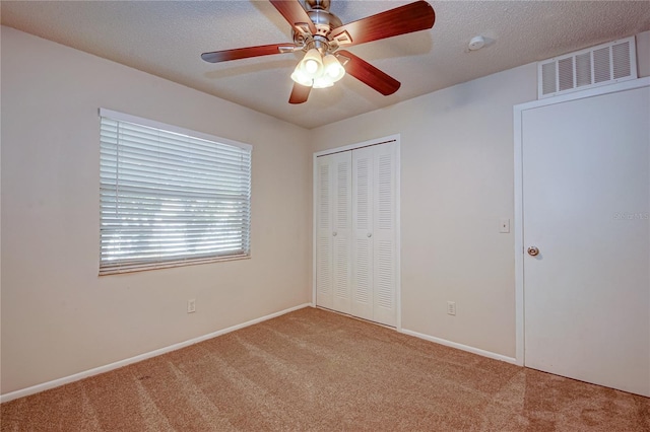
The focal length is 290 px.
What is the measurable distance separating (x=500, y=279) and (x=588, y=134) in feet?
4.14

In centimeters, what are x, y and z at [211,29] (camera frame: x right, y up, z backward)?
(-75, 124, -193)

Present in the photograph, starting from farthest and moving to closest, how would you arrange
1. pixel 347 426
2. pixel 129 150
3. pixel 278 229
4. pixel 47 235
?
pixel 278 229 → pixel 129 150 → pixel 47 235 → pixel 347 426

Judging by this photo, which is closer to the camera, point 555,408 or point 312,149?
point 555,408

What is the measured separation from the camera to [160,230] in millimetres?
2617

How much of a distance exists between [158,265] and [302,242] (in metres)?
1.76

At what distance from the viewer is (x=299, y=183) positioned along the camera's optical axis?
3861 millimetres

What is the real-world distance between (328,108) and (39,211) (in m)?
2.65

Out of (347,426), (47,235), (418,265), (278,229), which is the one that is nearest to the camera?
(347,426)

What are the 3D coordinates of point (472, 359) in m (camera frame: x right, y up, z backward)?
(1.25, -1.22, -2.46)

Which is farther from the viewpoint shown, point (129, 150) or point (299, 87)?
point (129, 150)

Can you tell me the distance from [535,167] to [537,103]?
0.50m

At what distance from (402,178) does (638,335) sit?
2.09 metres

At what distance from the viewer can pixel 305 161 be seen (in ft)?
13.0

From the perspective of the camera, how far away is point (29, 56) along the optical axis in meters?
2.00

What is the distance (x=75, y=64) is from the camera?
2.17m

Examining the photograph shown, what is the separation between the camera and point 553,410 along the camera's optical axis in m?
1.81

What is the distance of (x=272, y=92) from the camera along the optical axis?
286 cm

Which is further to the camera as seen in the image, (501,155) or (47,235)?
(501,155)

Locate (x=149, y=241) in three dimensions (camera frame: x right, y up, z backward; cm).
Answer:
(-154, -23, -255)

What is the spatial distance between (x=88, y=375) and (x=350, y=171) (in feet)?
10.0

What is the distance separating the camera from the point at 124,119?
238 cm

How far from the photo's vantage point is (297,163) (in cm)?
384
